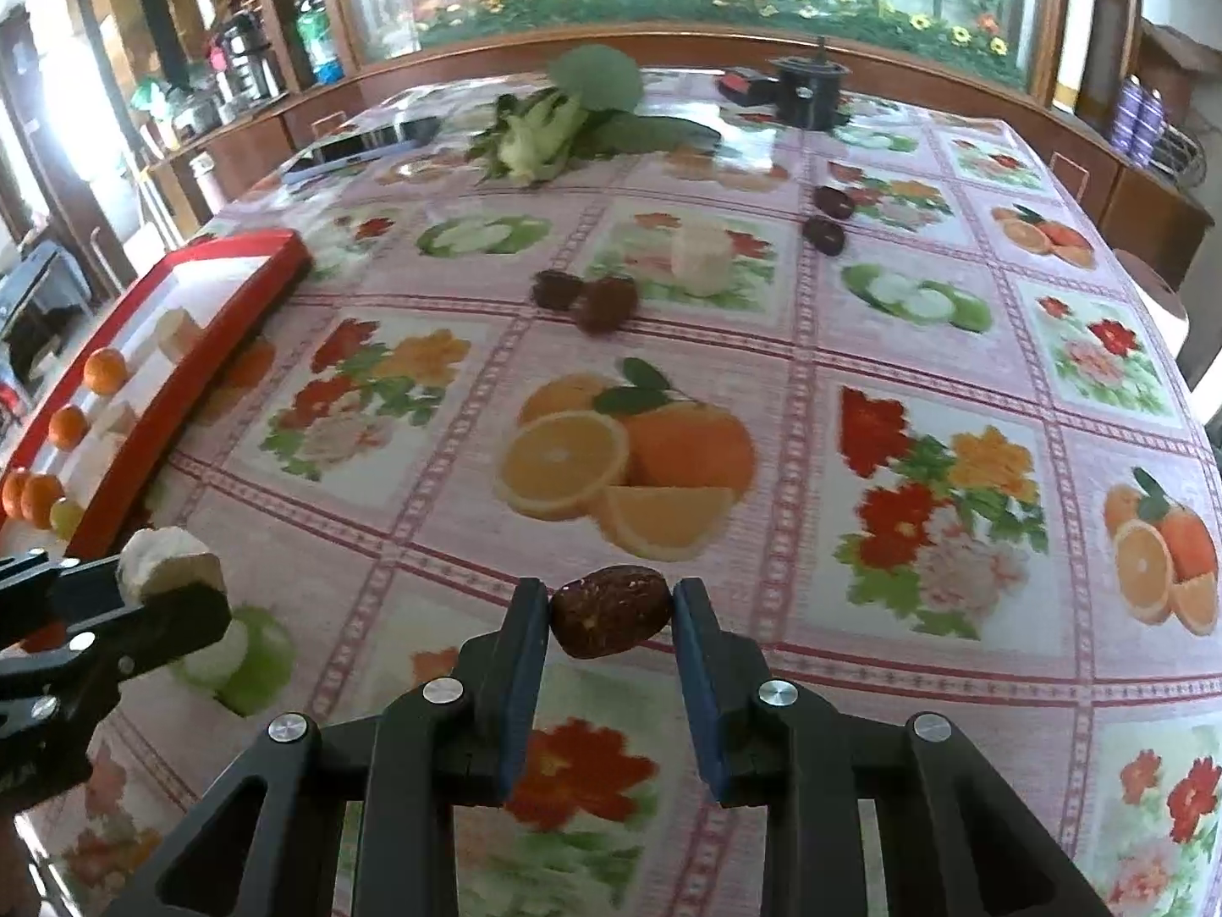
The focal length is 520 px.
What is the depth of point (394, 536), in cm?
16.8
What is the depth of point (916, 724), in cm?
6.3
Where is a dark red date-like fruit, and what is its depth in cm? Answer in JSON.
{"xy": [609, 611], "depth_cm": 11.3}
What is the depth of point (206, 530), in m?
0.176
